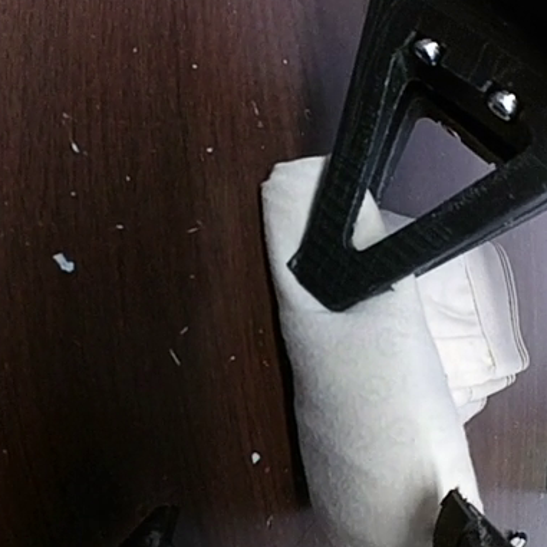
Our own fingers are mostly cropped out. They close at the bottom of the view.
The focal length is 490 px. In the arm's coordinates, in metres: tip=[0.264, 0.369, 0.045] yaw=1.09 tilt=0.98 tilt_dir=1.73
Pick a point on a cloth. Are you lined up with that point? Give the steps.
Cloth: pixel (384, 450)
Going straight down, the gripper lands at: (214, 496)
Offset right in the image ≈ 0.021 m
Offset up in the image ≈ 0.014 m
Image right, in the arm's axes = (cos(yaw), sin(yaw)) = (cos(1.09), sin(1.09)) = (0.462, 0.887)
Image up, in the arm's axes = (-sin(yaw), cos(yaw)) = (-0.887, 0.462)
Move = offset right × image right + offset up × image up = 0.021 × (0.462, 0.887) + 0.014 × (-0.887, 0.462) = (-0.003, 0.025) m
Target = tip + move = (0.264, 0.369) + (-0.003, 0.025) = (0.261, 0.394) m
Distance to move = √((-0.003)² + 0.025²) = 0.025 m
Lined up (within 0.02 m)? 0.025 ≥ 0.02, so no
